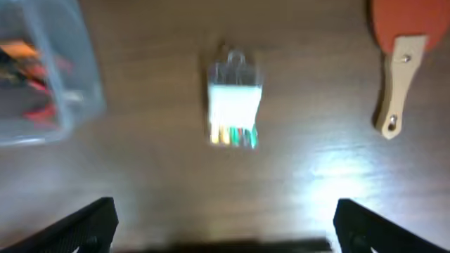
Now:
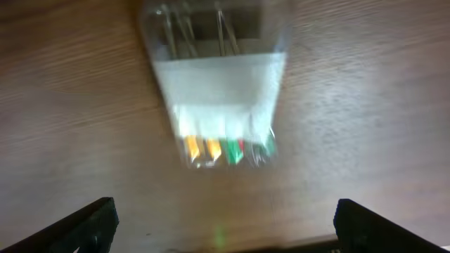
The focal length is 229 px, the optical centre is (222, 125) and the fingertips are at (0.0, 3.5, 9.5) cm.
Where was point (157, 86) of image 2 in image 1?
[206, 94]
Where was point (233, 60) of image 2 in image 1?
[239, 87]
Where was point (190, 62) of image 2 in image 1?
[222, 86]
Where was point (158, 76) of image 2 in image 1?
[208, 90]
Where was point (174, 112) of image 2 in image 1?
[211, 109]
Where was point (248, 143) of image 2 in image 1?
[242, 129]
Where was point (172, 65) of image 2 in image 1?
[215, 86]
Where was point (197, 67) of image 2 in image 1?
[225, 88]
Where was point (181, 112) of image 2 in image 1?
[214, 109]
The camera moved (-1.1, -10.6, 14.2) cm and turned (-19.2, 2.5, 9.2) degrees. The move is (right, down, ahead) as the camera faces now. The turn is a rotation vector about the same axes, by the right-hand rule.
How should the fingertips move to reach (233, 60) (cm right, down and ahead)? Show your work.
In image 1: (239, 87)
Lens distortion: small
Corrected for the turn = (239, 87) rotated by (19.2, -2.5, -9.2) degrees = (217, -1)
Shift in y = -1 − 60 = -61 px
Pixels from centre = -1 − 125 = -126 px
Depth = (focal length × move down − pixels from centre × move ahead) ÷ shift = (229 × (-10.6) − (-126) × 14.2) ÷ (-61) = (-2427.4 − (-1789.2)) ÷ (-61) = -638.2 ÷ (-61) = 10.5 cm
Right of the camera = (x − centre x) × depth ÷ focal length = (233 − 222) × 10.5 ÷ 229 = 0.5 cm
Down from the camera = (y − centre y) × depth ÷ focal length = (60 − 125) × 10.5 ÷ 229 = -3.0 cm
Offset = (right, down, depth) − fingertips = (0.5, -3.0, 10.5) − (0.0, 3.5, 9.5) = (0.5, -6.5, 1.0) cm
Between the fingers? no
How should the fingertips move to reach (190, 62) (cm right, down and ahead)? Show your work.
In image 1: (222, 86)
Lens distortion: small
Corrected for the turn = (222, 86) rotated by (19.2, -2.5, -9.2) degrees = (198, 0)
Shift in y = 0 − 62 = -62 px
Pixels from centre = 0 − 125 = -125 px
Depth = (focal length × move down − pixels from centre × move ahead) ÷ shift = (229 × (-10.6) − (-125) × 14.2) ÷ (-62) = (-2427.4 − (-1775)) ÷ (-62) = -652.4 ÷ (-62) = 10.5 cm
Right of the camera = (x − centre x) × depth ÷ focal length = (190 − 222) × 10.5 ÷ 229 = -1.5 cm
Down from the camera = (y − centre y) × depth ÷ focal length = (62 − 125) × 10.5 ÷ 229 = -2.9 cm
Offset = (right, down, depth) − fingertips = (-1.5, -2.9, 10.5) − (0.0, 3.5, 9.5) = (-1.5, -6.4, 1.0) cm
Between the fingers? no
